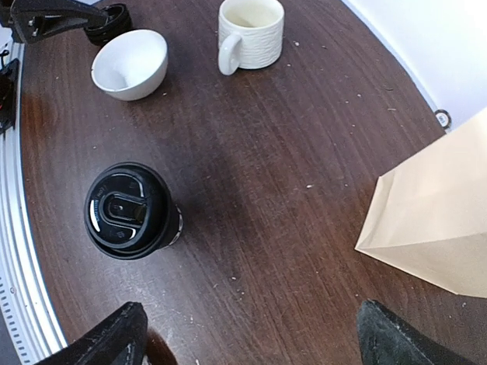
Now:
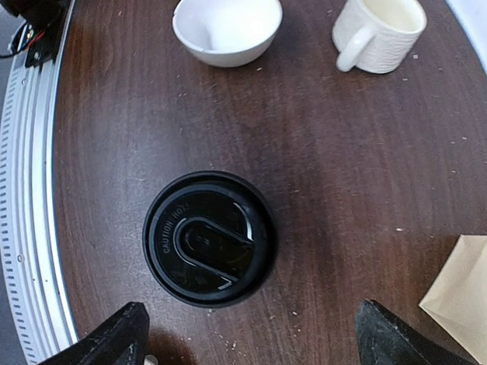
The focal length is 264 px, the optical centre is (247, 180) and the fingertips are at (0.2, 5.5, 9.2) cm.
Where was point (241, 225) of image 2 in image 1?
[137, 189]
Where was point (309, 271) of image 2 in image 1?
[235, 238]
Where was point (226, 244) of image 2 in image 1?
[132, 206]
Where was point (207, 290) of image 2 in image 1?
[126, 240]
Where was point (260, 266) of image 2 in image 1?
[153, 214]
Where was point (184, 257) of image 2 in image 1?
[108, 221]
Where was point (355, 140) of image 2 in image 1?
[249, 125]
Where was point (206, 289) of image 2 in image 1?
[124, 239]
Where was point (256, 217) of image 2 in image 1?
[145, 181]
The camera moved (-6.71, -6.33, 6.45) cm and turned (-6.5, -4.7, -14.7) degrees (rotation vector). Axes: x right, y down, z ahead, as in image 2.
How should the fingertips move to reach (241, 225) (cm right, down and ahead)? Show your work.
In image 1: (137, 189)
Lens distortion: small
With the camera's turn undone = (137, 189) rotated by (6.5, 4.7, 14.7) degrees = (166, 135)
Shift in y = 135 − 225 = -90 px
Pixels from centre = 135 − 180 = -45 px
Depth = (focal length × move down − pixels from centre × move ahead) ÷ shift = (264 × (-6.33) − (-45) × 6.45) ÷ (-90) = (-1671.12 − (-290.25)) ÷ (-90) = -1380.87 ÷ (-90) = 15.3 cm
Right of the camera = (x − centre x) × depth ÷ focal length = (241 − 247) × 15.3 ÷ 264 = -0.3 cm
Down from the camera = (y − centre y) × depth ÷ focal length = (225 − 180) × 15.3 ÷ 264 = 2.6 cm
Offset = (right, down, depth) − fingertips = (-0.3, 2.6, 15.3) − (0.2, 5.5, 9.2) = (-0.5, -2.9, 6.1) cm
Between the fingers? no
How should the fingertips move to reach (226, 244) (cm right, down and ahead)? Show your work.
In image 1: (132, 206)
Lens distortion: small
With the camera's turn undone = (132, 206) rotated by (6.5, 4.7, 14.7) degrees = (158, 150)
Shift in y = 150 − 244 = -94 px
Pixels from centre = 150 − 180 = -30 px
Depth = (focal length × move down − pixels from centre × move ahead) ÷ shift = (264 × (-6.33) − (-30) × 6.45) ÷ (-94) = (-1671.12 − (-193.5)) ÷ (-94) = -1477.62 ÷ (-94) = 15.7 cm
Right of the camera = (x − centre x) × depth ÷ focal length = (226 − 247) × 15.7 ÷ 264 = -1.2 cm
Down from the camera = (y − centre y) × depth ÷ focal length = (244 − 180) × 15.7 ÷ 264 = 3.8 cm
Offset = (right, down, depth) − fingertips = (-1.2, 3.8, 15.7) − (0.2, 5.5, 9.2) = (-1.4, -1.7, 6.5) cm
Between the fingers? no
